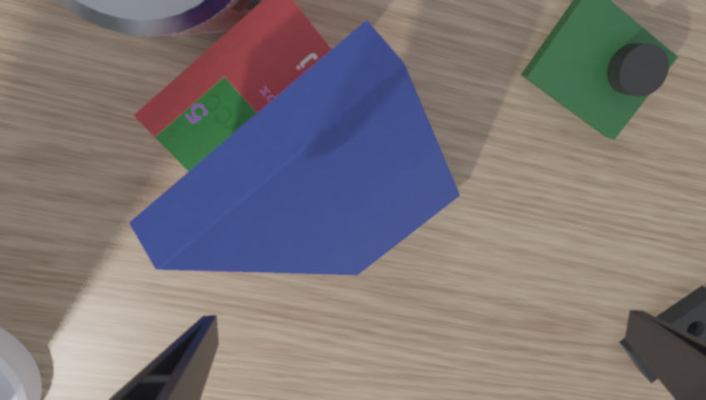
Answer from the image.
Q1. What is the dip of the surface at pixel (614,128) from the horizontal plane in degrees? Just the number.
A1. 0

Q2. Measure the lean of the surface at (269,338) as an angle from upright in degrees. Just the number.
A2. 90

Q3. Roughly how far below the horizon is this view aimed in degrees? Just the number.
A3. 71

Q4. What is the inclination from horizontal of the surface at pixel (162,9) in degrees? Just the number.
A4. 0

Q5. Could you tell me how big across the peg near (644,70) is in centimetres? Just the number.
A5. 2.6

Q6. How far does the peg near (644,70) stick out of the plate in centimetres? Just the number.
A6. 1.1

